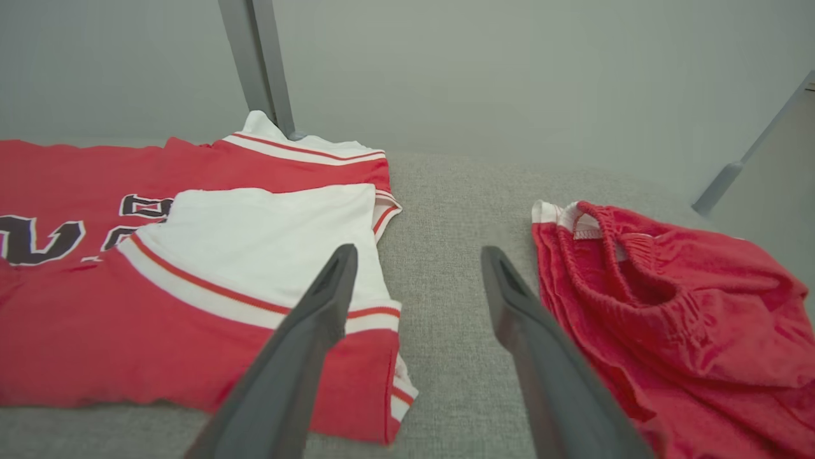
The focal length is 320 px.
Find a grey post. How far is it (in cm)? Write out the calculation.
Location: (258, 64)
Edges: (237, 74), (282, 63)
Apparent size = √((282 - 237)² + (74 - 63)²) = 46 px
Real size ≈ 7.9 cm
Distance = focal length · real size / apparent size = 320 · 7.9 / 46 = 55.0 cm
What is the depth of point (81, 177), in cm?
24.1
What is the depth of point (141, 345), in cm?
14.1
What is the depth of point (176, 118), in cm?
55.4
